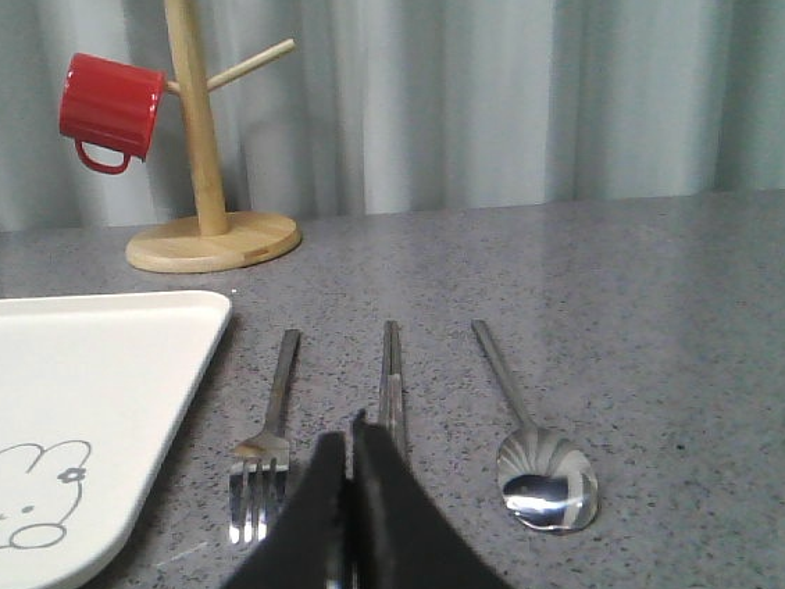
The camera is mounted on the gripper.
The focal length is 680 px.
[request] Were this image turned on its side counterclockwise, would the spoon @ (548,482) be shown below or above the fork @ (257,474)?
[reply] Above
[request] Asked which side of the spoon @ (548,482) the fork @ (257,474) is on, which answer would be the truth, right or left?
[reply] Left
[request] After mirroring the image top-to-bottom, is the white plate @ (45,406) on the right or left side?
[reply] Left
